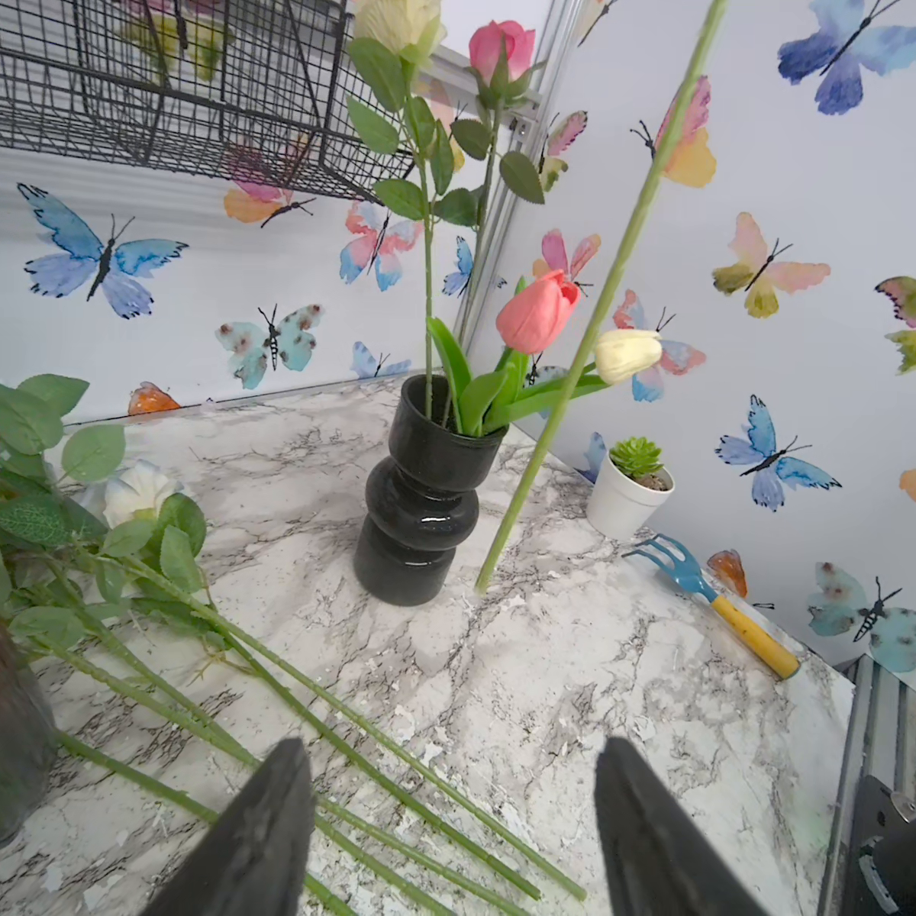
Q: Is the target, the black vase, left or right of where the fingers are?
A: Left
Q: fingertips to the flower at x=537, y=313, forward component along the gripper's axis only?
A: 20.9 cm
Q: Shift the hand to face the flower at x=537, y=313: how much over and up or down?
A: Right: 4.8 cm, up: 3.4 cm
Q: Along the gripper's forward direction, how far do the fingertips have left to the black vase?
A: 29.1 cm
